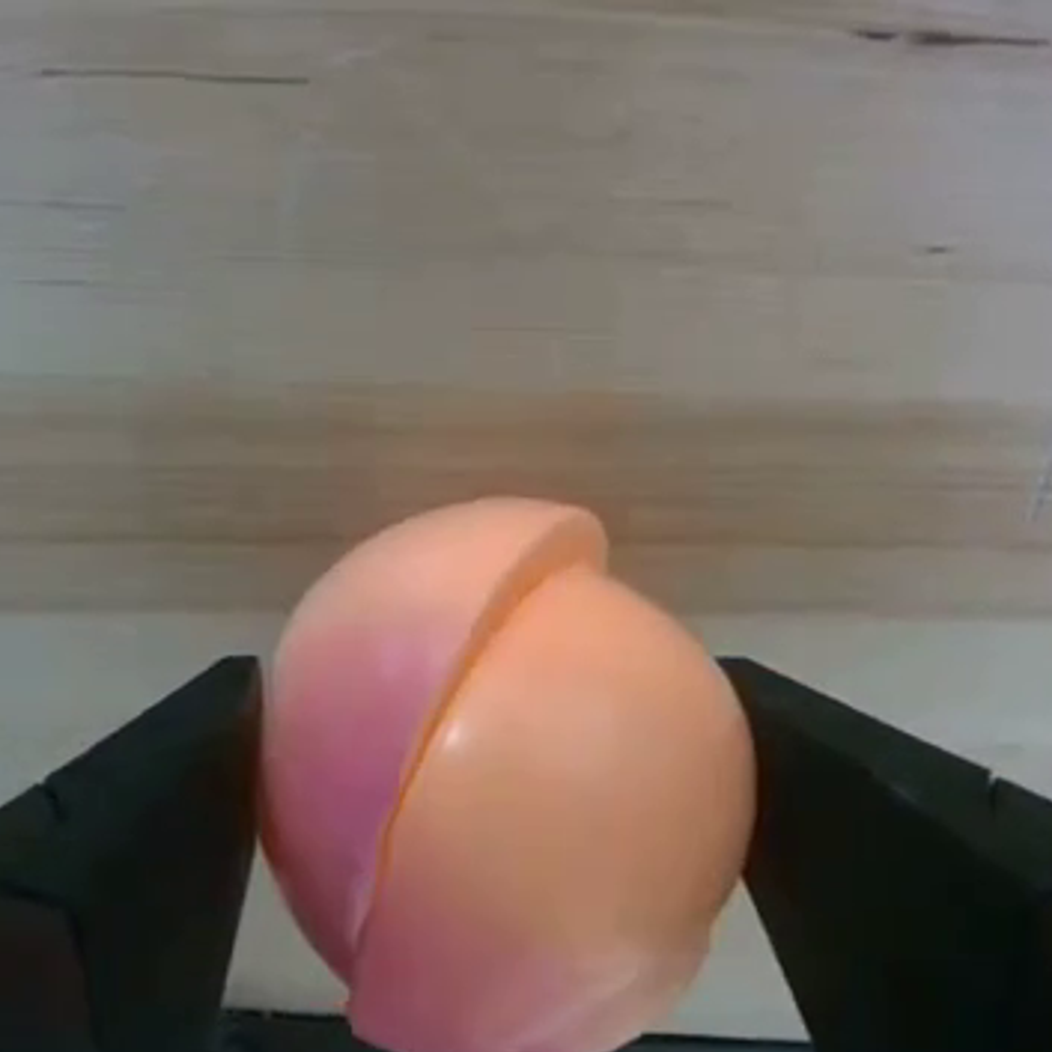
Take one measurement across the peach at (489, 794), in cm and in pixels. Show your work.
Real size ≈ 4.7 cm
Endpoints: (284, 897), (726, 676)
Size in the image = √((726 - 284)² + (897 - 676)²) = 494 px
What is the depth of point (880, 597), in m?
0.115
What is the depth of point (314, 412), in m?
0.111
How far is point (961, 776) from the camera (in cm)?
7.6
